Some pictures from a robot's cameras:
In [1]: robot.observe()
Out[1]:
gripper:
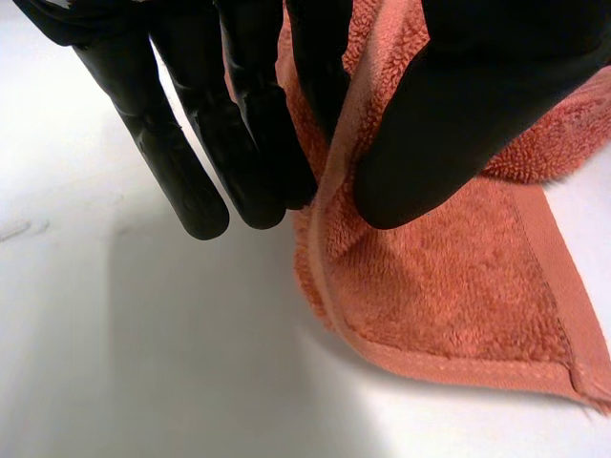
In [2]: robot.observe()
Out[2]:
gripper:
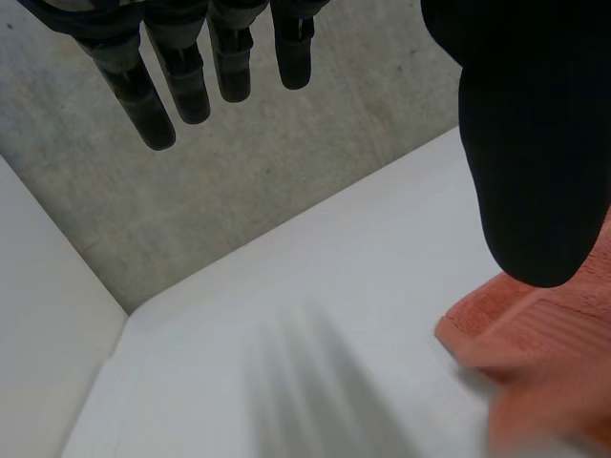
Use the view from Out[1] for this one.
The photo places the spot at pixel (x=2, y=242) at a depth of 8.8 inches.
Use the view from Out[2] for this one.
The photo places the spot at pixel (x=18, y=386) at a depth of 14.8 inches.
